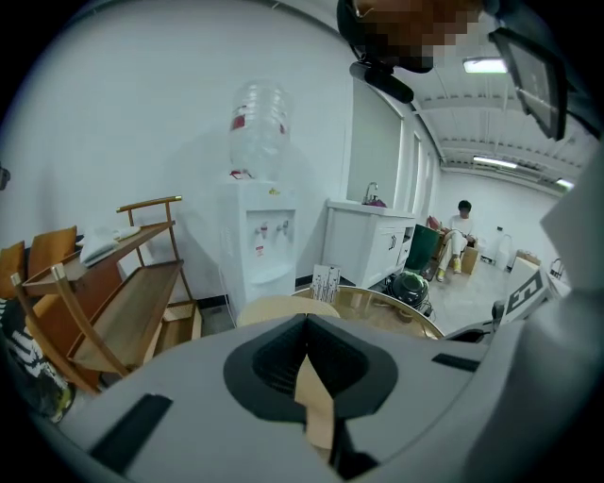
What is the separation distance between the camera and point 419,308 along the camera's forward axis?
1.002 metres

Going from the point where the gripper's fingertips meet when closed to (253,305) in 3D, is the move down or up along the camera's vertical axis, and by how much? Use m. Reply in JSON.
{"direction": "down", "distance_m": 0.094}

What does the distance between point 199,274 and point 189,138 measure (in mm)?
852

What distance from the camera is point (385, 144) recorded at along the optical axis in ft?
5.224

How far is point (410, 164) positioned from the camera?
1.918 metres

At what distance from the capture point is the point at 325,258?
1.332 m

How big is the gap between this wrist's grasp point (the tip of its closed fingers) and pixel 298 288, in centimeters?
125.1

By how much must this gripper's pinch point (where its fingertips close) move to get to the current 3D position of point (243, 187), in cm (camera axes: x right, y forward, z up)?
(-20.8, 33.8, 23.9)

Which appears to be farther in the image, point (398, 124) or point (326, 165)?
point (398, 124)

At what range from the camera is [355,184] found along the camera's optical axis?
1420mm

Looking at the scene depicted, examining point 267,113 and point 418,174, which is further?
point 418,174

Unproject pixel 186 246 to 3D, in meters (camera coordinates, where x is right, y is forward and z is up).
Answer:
(-0.726, 0.746, -0.031)

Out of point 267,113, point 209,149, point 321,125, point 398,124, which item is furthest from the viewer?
point 398,124

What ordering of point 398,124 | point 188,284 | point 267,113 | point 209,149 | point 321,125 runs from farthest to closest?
point 398,124, point 321,125, point 188,284, point 209,149, point 267,113

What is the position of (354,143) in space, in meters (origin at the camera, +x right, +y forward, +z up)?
(0.532, 1.263, 1.016)

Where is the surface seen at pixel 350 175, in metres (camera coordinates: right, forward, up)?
(0.489, 1.349, 0.676)

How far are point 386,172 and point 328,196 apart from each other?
4.144 ft

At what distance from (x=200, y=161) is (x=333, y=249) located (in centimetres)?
116.2

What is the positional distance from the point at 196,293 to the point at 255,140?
3.388 feet

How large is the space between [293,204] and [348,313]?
1.760 ft

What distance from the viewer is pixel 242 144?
47.8cm

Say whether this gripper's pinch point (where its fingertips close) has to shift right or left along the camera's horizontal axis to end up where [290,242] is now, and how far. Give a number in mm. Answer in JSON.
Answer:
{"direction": "left", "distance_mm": 69}

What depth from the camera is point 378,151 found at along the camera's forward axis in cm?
153.2

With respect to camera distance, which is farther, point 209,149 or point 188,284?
point 188,284

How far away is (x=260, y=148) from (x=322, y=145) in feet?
2.404

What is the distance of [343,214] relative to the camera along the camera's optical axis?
43.16 inches

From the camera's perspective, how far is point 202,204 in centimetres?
73.7
